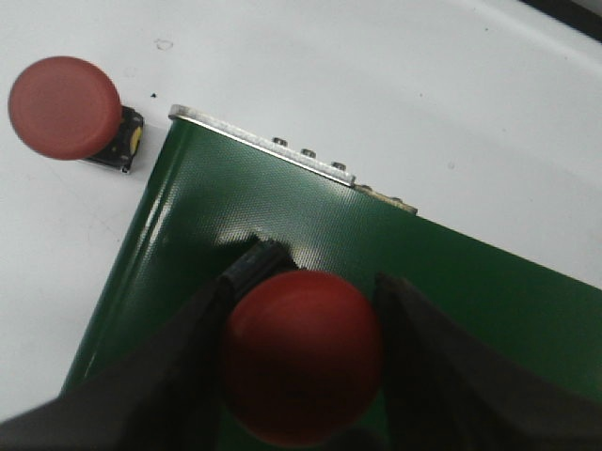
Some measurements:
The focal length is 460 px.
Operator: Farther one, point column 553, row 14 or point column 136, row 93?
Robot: point column 553, row 14
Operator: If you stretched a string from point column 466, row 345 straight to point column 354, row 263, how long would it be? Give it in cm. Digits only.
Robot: 11.5
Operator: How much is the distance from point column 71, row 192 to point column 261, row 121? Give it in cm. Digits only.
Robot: 10.7
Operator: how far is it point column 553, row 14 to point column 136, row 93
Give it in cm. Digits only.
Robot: 27.1
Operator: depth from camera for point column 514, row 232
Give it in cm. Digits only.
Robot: 29.3
